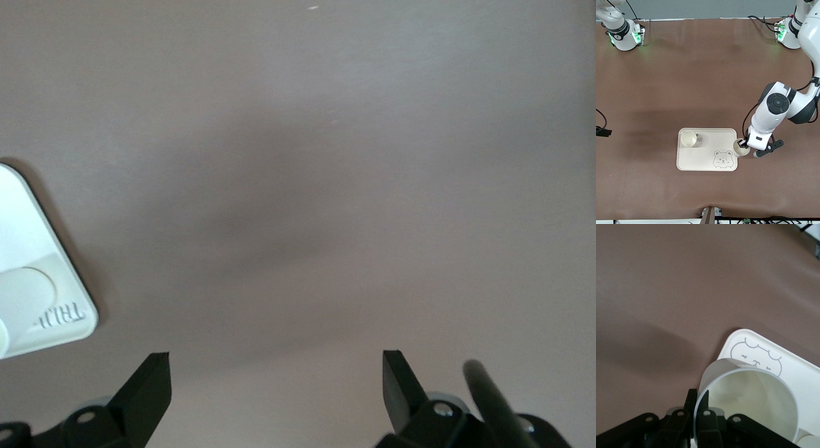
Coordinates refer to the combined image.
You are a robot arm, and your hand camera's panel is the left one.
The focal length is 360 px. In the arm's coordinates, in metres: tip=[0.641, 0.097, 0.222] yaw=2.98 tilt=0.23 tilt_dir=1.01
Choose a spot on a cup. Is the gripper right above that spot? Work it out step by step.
Cup: pixel (23, 294)
Spot straight below the gripper: (307, 213)
Gap right in the image ≈ -0.332 m
Gap up in the image ≈ -0.100 m
Image right, in the arm's axes = (cos(yaw), sin(yaw)) = (cos(2.98), sin(2.98)) = (-0.987, 0.161)
Image up, in the arm's axes = (-sin(yaw), cos(yaw)) = (-0.161, -0.987)
Move = gap right × image right + gap up × image up = -0.332 × (-0.987, 0.161) + (-0.100) × (-0.161, -0.987) = (0.344, 0.045) m
Goal = tip + move = (0.641, 0.097) + (0.344, 0.045) = (0.985, 0.142) m
Distance to move = √(0.344² + 0.045²) = 0.347 m
Lined up (within 0.02 m)? 0.347 ≥ 0.02, so no
